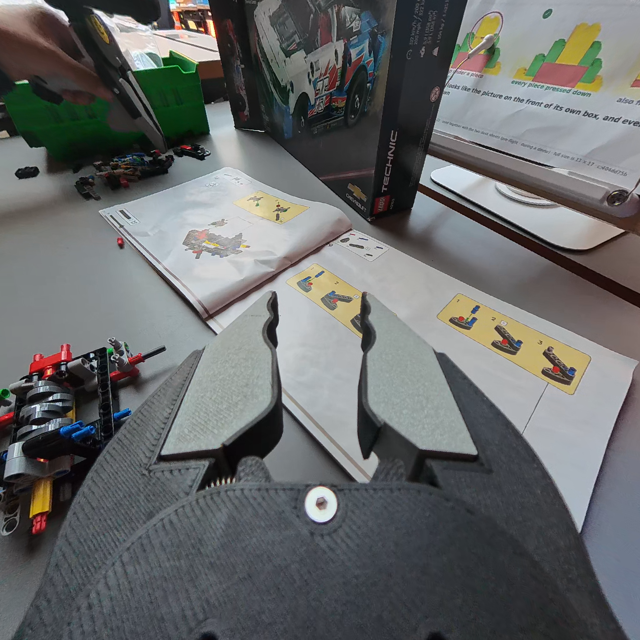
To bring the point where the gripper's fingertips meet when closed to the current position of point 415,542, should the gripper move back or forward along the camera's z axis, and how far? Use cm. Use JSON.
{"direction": "back", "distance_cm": 10.8}

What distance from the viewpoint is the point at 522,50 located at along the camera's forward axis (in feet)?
0.814

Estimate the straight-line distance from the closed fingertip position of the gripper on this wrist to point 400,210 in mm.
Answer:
244

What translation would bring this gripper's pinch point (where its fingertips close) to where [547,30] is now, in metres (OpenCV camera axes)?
(0.200, -0.240, 0.083)

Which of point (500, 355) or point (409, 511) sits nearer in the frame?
point (409, 511)

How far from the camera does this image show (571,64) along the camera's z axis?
0.227m

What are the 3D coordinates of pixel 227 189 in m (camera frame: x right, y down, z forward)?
(-0.132, -0.187, 0.385)

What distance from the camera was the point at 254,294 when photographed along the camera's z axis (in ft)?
0.807

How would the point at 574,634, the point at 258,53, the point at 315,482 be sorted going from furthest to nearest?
the point at 258,53
the point at 315,482
the point at 574,634

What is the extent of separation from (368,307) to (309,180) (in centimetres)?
34.7

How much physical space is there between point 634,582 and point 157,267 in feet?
1.224

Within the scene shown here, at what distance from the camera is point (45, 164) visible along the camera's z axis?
0.454 meters

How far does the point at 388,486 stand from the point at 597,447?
0.190 meters

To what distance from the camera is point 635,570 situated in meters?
0.128

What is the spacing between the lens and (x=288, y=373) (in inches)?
7.61

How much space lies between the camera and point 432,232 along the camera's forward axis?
0.310 m

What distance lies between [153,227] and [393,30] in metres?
0.297

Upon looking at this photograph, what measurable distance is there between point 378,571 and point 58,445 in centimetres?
17.6

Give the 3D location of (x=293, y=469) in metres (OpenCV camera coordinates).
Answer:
(-0.016, 0.088, 0.159)

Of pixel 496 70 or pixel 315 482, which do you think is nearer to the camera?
pixel 315 482

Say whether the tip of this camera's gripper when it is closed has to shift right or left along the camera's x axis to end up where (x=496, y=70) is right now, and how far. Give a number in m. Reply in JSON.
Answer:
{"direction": "right", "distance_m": 0.173}

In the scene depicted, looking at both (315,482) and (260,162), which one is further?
(260,162)

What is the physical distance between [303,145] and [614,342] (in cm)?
43.3

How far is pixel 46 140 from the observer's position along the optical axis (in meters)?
0.427

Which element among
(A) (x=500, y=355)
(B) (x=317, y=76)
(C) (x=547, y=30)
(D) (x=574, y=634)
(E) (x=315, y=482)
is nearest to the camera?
(D) (x=574, y=634)

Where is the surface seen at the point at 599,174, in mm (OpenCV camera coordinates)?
(228, -119, 219)

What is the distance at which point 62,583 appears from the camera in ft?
0.142
